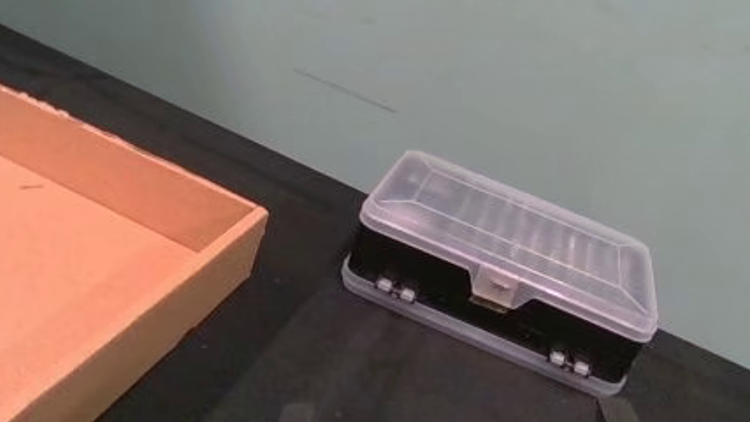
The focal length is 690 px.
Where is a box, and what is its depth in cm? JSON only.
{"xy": [540, 285], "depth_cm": 33.2}
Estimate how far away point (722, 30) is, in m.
0.589
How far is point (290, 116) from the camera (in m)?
0.768
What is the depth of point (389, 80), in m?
0.712
